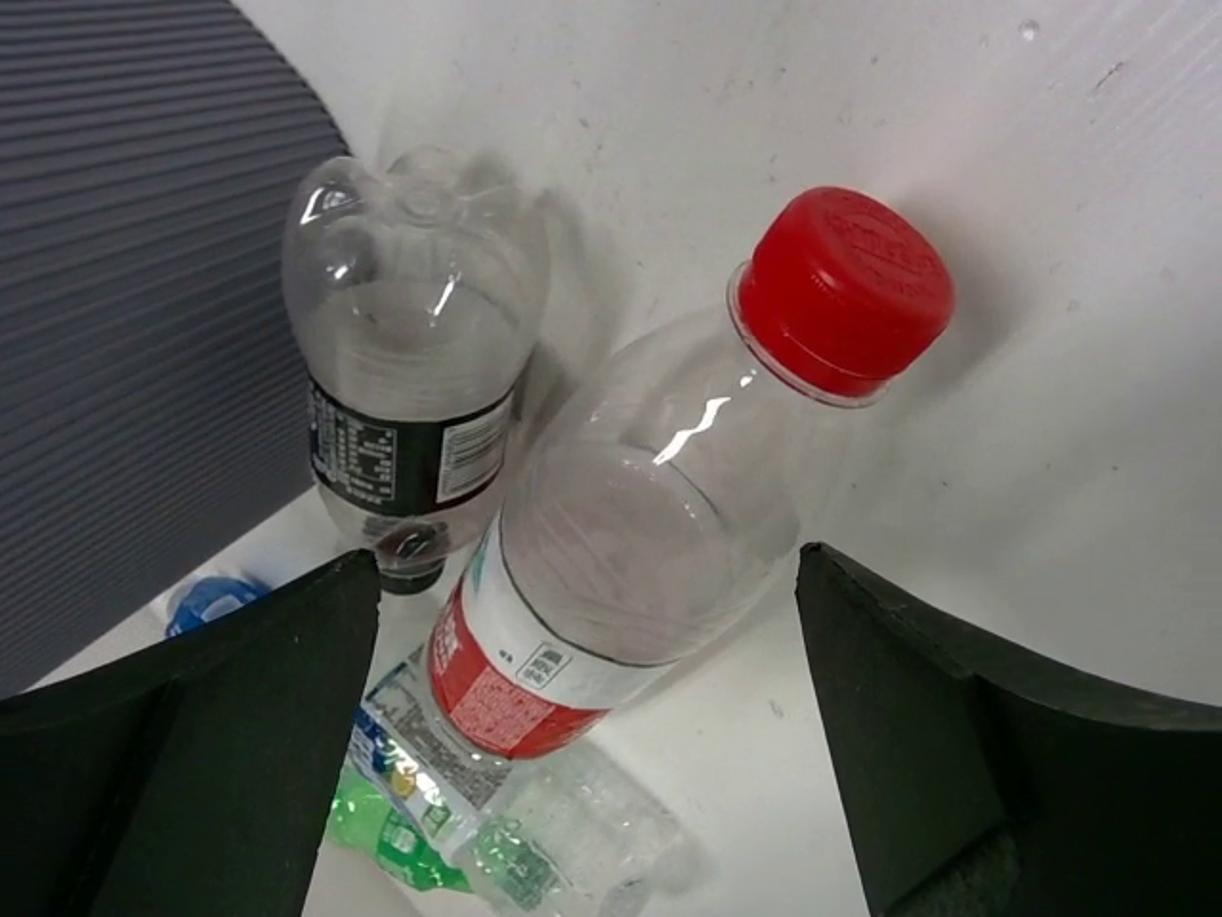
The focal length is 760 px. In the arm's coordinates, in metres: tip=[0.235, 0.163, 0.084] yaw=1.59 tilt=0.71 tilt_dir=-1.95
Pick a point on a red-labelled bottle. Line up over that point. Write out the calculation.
Red-labelled bottle: pixel (621, 469)
Spot straight below the gripper: (634, 522)
Error right in the picture ≈ -0.006 m
Error up in the picture ≈ 0.009 m
Picture right, in the arm's axes = (cos(yaw), sin(yaw)) = (cos(1.59), sin(1.59)) = (-0.019, 1.000)
Picture up, in the arm's axes = (-sin(yaw), cos(yaw)) = (-1.000, -0.019)
Move = error right · picture right + error up · picture up = -0.006 · (-0.019, 1.000) + 0.009 · (-1.000, -0.019) = (-0.009, -0.006) m
Target = tip + move = (0.235, 0.163) + (-0.009, -0.006) = (0.226, 0.157) m
Distance to move = √((-0.009)² + (-0.006)²) = 0.011 m
Lined up before moving (within 0.02 m)? 0.011 < 0.02, so yes
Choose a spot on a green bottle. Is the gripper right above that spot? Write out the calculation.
Green bottle: pixel (363, 822)
Spot straight below the gripper: (634, 522)
Error right in the picture ≈ -0.192 m
Error up in the picture ≈ -0.322 m
Picture right, in the arm's axes = (cos(yaw), sin(yaw)) = (cos(1.59), sin(1.59)) = (-0.019, 1.000)
Picture up, in the arm's axes = (-sin(yaw), cos(yaw)) = (-1.000, -0.019)
Move = error right · picture right + error up · picture up = -0.192 · (-0.019, 1.000) + (-0.322) · (-1.000, -0.019) = (0.326, -0.186) m
Target = tip + move = (0.235, 0.163) + (0.326, -0.186) = (0.561, -0.023) m
Distance to move = √(0.326² + (-0.186)²) = 0.375 m
Lined up (within 0.02 m)? 0.375 ≥ 0.02, so no
